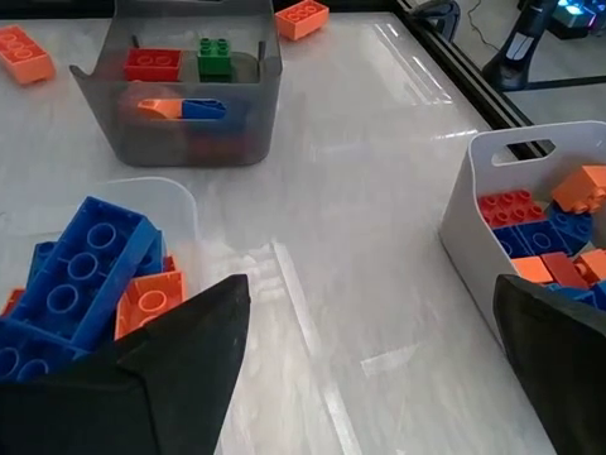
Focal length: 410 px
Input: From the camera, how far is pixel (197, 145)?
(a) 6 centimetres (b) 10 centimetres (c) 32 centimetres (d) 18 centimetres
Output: c
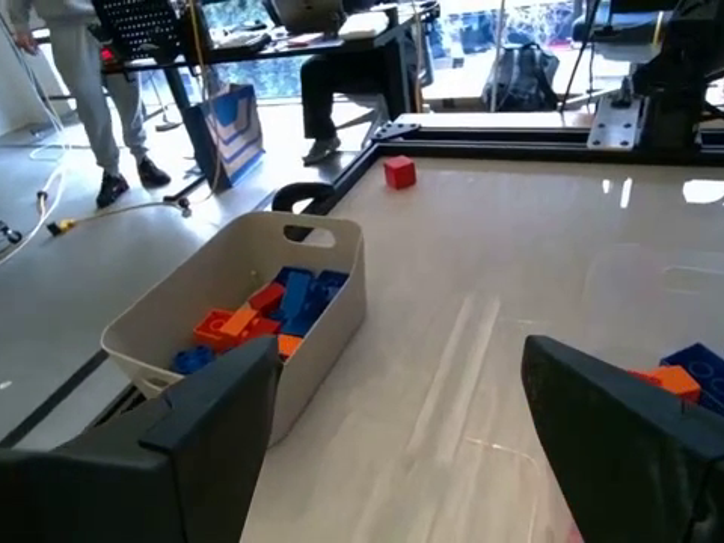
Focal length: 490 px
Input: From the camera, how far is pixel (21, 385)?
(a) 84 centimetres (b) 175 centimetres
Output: b
